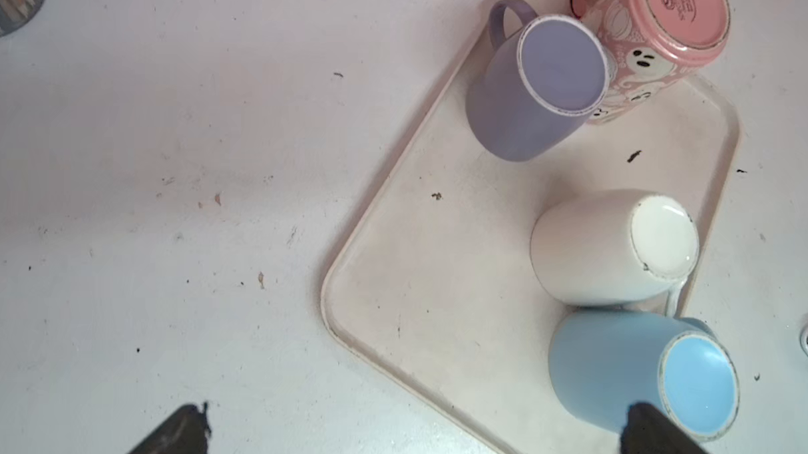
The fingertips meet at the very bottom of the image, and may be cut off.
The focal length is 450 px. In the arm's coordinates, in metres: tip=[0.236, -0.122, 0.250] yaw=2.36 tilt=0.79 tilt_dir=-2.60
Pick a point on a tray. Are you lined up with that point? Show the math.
Tray: pixel (430, 304)
Going straight down, the gripper lands at: (328, 359)
Gap right in the picture ≈ 0.074 m
Gap up in the picture ≈ 0.036 m
Picture right, in the arm's axes = (cos(yaw), sin(yaw)) = (cos(2.36), sin(2.36)) = (-0.710, 0.704)
Picture up, in the arm's axes = (-sin(yaw), cos(yaw)) = (-0.704, -0.710)
Move = gap right × picture right + gap up × picture up = 0.074 × (-0.710, 0.704) + 0.036 × (-0.704, -0.710) = (-0.078, 0.027) m
Target = tip + move = (0.236, -0.122) + (-0.078, 0.027) = (0.158, -0.095) m
Distance to move = √((-0.078)² + 0.027²) = 0.083 m
Lined up (within 0.02 m)? 0.083 ≥ 0.02, so no
